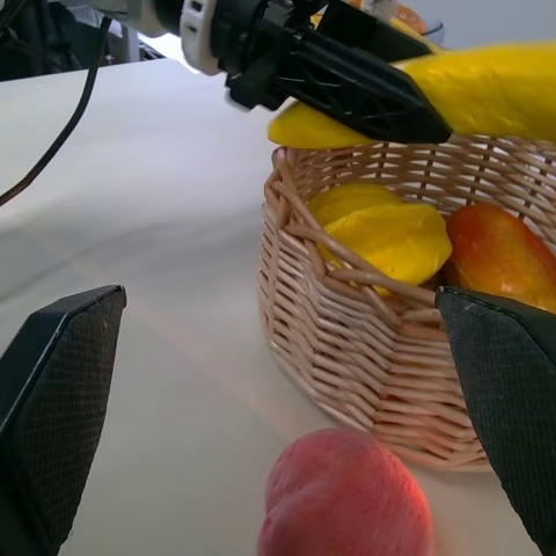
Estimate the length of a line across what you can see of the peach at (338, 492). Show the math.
True size ≈ 5.8 cm
Edge pixels: (266, 492), (423, 492)
Size in pixels = 423 − 266 = 157 px
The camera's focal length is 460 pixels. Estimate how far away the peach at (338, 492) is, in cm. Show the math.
Depth = focal length × true size ÷ size in pixels = 460 × 5.8 ÷ 157 = 17.0 cm
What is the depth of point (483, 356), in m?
0.08
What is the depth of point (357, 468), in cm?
16.4
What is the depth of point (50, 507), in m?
0.07
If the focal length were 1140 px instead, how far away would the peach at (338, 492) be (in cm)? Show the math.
Depth = focal length × true size ÷ size in pixels = 1140 × 5.8 ÷ 157 = 42.1 cm
